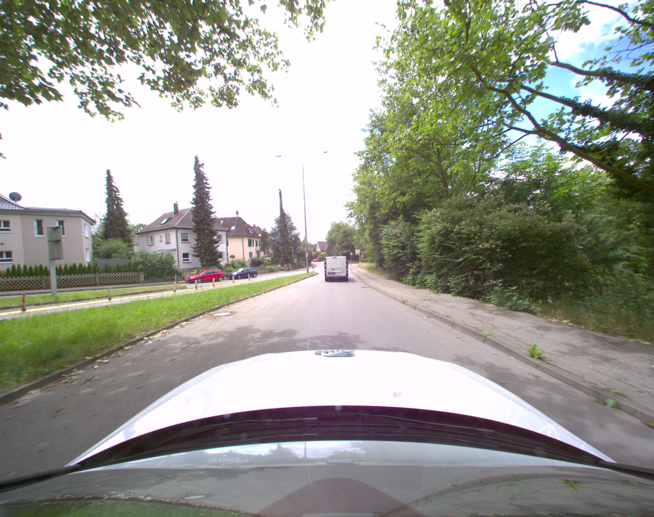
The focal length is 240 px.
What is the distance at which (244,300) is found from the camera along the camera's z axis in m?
9.56

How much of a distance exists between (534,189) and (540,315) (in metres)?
9.13

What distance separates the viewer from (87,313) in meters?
6.70

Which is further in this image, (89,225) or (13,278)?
(89,225)

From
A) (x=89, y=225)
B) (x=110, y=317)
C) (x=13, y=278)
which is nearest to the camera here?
(x=110, y=317)

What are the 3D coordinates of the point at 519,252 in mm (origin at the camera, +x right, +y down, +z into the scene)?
(5623, -125, 7319)

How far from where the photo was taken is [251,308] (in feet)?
25.3

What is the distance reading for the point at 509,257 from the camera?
7507 mm

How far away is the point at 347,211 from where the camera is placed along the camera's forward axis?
30.2m

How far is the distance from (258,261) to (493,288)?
161 ft

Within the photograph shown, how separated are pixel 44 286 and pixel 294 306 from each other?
1072 inches

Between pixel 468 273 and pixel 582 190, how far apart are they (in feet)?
30.9

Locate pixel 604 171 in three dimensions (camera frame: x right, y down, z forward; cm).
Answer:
(640, -197, 573)

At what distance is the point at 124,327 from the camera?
5.07 metres

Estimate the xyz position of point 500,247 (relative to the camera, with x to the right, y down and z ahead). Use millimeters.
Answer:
(5071, -300, 7342)

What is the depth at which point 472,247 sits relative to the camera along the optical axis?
821 cm

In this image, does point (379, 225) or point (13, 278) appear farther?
point (13, 278)

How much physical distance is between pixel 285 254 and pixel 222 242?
599 inches

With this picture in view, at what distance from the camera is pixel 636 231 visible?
20.5ft

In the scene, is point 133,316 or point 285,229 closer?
point 133,316

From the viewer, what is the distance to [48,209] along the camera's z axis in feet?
81.1

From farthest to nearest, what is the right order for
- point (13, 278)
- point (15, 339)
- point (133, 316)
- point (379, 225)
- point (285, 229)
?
point (285, 229) > point (13, 278) > point (379, 225) > point (133, 316) > point (15, 339)

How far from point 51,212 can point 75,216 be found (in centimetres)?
161
